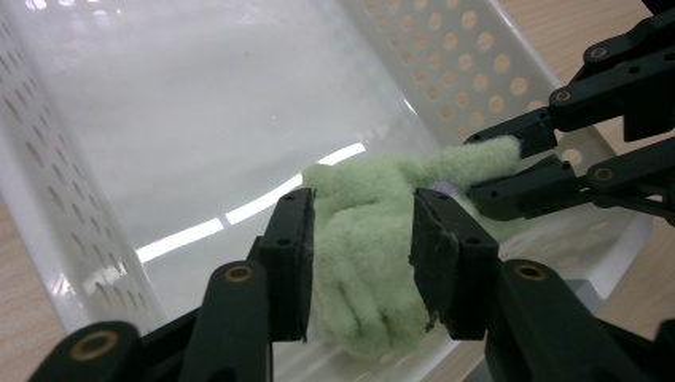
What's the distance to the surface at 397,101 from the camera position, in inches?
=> 9.3 in.
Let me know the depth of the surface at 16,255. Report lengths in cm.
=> 14.2 cm.
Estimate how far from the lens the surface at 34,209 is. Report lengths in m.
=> 0.071 m.
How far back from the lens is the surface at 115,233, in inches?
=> 5.8 in.
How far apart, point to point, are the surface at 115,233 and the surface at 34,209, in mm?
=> 85 mm.
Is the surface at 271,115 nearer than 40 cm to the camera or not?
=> Yes.
